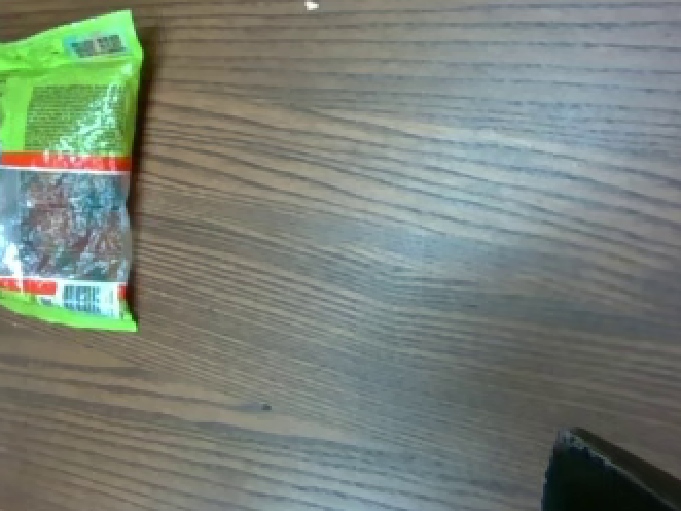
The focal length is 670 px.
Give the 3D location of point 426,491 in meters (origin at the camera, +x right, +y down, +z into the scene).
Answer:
(0.041, 0.116, 0.351)

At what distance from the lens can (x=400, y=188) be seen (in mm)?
345

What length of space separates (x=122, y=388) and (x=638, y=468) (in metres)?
0.349

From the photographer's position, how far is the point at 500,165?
33.4cm

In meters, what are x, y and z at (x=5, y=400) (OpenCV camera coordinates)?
(-0.219, 0.096, 0.410)

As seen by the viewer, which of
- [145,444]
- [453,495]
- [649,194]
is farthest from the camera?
[145,444]

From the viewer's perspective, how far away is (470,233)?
33.9cm

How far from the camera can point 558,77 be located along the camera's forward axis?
0.326 metres

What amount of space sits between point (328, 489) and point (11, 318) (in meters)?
0.225

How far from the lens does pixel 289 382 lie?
1.195 feet

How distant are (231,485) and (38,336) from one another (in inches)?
6.02

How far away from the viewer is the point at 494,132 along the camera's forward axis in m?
0.334

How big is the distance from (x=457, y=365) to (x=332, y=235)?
8.8cm

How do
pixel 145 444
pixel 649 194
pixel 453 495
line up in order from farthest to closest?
pixel 145 444
pixel 453 495
pixel 649 194

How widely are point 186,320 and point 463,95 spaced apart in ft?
0.627

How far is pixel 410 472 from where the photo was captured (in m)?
0.352

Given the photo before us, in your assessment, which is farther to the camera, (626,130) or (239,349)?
(239,349)

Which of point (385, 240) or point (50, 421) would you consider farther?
point (50, 421)

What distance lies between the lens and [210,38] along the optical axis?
365 mm

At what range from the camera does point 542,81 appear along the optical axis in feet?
1.076

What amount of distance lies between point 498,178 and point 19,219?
26.0 centimetres

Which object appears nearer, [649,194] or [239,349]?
[649,194]

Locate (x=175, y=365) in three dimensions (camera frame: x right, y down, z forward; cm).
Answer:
(-9.5, 6.4, 38.0)
